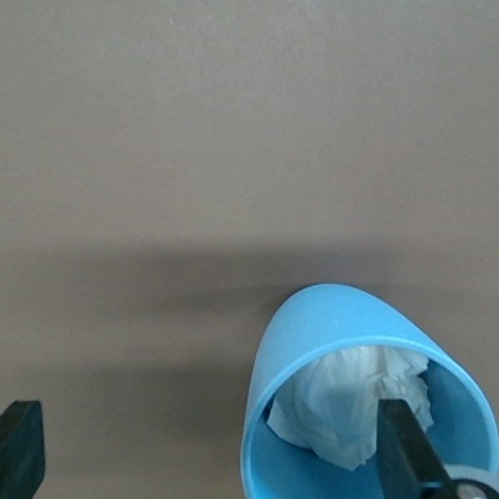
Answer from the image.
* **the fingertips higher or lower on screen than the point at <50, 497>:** higher
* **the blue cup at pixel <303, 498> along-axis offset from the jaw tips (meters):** 0.035
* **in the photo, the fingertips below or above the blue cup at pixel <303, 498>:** above
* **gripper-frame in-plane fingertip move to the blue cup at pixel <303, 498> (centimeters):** 3.0 right, then 4.9 down
